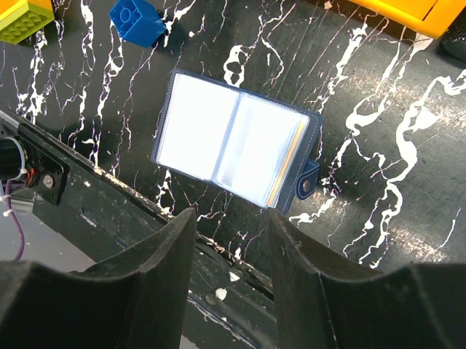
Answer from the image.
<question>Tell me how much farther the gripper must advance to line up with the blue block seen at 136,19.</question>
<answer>21.8cm</answer>
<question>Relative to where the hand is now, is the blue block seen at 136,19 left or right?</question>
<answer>left</answer>
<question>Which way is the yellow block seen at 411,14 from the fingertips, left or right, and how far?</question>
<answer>12.0cm to the right</answer>
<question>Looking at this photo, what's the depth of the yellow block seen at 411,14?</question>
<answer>18.8cm</answer>
